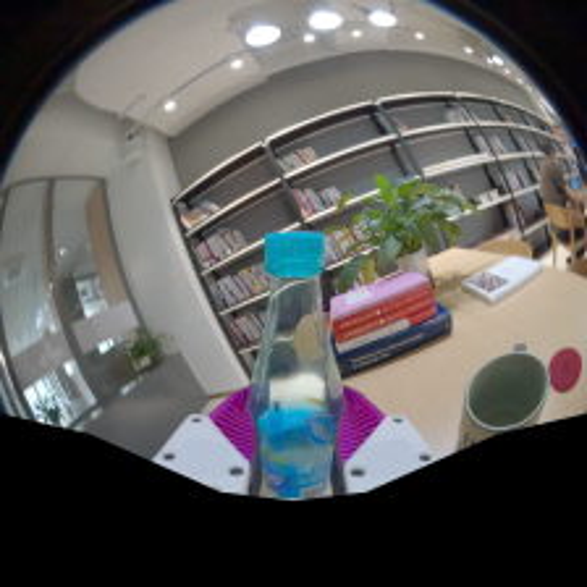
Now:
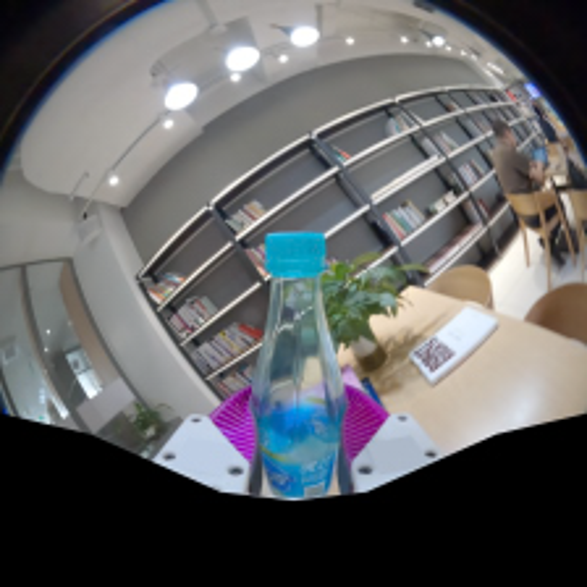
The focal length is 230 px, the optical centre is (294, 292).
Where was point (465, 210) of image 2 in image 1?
[505, 213]
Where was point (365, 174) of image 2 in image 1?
[419, 150]
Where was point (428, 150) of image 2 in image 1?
[480, 147]
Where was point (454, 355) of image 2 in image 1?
[508, 282]
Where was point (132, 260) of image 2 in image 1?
[170, 184]
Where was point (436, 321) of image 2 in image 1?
[483, 266]
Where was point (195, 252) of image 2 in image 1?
[237, 186]
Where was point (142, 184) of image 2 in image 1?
[195, 118]
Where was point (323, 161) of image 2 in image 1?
[382, 128]
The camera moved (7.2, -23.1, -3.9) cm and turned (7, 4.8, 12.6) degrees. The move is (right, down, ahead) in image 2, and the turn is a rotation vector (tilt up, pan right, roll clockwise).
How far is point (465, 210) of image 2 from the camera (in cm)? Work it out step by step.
Same point in image 1: (505, 213)
Lens distortion: too large to triangulate
Depth by eye ≈ 180.1 cm
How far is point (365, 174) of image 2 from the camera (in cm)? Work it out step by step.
Same point in image 1: (419, 150)
Lens distortion: too large to triangulate
Depth by eye ≈ 190.0 cm
